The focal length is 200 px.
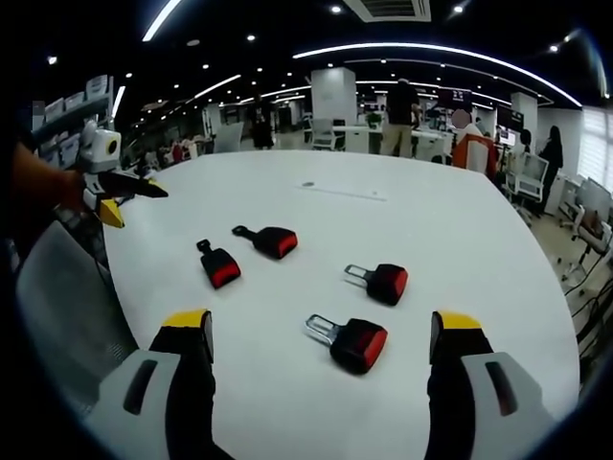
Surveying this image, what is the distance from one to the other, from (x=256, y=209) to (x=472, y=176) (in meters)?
0.958

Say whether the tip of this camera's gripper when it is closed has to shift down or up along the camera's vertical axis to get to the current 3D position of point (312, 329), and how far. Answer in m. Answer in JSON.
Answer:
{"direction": "down", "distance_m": 0.061}

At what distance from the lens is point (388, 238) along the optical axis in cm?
36.7

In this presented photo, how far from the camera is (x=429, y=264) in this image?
293 millimetres

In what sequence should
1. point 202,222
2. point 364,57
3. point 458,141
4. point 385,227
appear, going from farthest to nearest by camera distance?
point 364,57, point 458,141, point 202,222, point 385,227

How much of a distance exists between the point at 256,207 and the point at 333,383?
0.459 metres

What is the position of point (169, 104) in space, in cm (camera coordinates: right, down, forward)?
(-472.0, -397.2, 451.1)

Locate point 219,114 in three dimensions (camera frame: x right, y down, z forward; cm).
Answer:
(-306.1, -367.0, 546.5)

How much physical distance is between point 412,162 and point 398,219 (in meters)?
0.658

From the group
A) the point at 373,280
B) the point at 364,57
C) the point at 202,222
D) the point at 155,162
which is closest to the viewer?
the point at 373,280

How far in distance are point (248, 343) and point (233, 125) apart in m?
1.916

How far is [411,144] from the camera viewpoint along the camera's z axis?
7.929ft

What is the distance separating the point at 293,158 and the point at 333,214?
688 mm

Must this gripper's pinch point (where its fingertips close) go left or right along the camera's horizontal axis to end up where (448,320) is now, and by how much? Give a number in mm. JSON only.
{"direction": "right", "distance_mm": 47}

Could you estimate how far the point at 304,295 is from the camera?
0.266m

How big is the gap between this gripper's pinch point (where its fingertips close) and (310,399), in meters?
0.106

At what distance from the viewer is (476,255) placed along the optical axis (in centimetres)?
29.1

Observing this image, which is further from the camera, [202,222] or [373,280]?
[202,222]

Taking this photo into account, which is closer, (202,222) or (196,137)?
(202,222)

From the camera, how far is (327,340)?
203mm

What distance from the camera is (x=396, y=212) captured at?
0.456 meters

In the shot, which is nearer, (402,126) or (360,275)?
(360,275)

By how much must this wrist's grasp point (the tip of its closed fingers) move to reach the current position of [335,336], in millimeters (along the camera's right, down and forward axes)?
(21, 58, 70)

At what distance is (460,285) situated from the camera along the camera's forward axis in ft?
0.796

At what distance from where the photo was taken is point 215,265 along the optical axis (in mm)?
285

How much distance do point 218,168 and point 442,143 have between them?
276.7cm

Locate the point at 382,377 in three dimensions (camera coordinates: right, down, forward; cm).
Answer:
(7.1, 15.4, 15.4)
